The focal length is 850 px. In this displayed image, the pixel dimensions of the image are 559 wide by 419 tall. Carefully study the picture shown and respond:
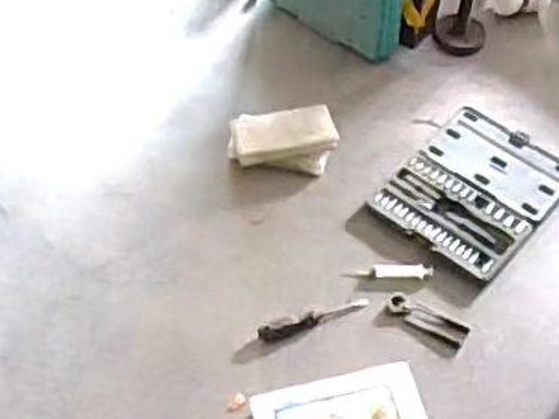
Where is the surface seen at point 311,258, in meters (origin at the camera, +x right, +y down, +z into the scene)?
(0.063, 0.097, 1.680)

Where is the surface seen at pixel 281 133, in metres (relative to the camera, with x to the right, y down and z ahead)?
(0.003, -0.162, 1.807)

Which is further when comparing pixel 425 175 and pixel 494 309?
pixel 425 175

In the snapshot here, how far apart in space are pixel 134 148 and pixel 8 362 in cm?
58.9

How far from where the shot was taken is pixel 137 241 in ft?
5.67

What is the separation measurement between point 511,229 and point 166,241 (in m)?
0.70

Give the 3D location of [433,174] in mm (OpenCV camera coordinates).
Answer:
(326, -75, 1793)

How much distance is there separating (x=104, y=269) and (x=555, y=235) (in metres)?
0.90

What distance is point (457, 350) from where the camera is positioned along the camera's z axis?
157.4 cm

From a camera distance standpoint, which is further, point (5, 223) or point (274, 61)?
point (274, 61)

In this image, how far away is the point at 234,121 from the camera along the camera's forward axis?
181.7cm

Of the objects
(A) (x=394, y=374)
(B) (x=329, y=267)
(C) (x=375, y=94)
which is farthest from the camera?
(C) (x=375, y=94)

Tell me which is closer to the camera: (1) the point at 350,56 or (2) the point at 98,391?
(2) the point at 98,391

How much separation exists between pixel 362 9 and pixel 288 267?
2.224 ft

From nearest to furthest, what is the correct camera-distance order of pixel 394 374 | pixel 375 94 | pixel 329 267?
pixel 394 374 → pixel 329 267 → pixel 375 94

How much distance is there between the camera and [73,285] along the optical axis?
163.3cm

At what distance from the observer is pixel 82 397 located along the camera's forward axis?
4.985ft

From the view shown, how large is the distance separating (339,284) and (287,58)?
68.5 cm

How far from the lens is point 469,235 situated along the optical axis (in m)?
1.70

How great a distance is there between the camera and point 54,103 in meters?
2.04

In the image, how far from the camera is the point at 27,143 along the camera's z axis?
1.90 meters

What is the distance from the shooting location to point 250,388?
1.53m

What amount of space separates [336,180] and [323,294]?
287 millimetres
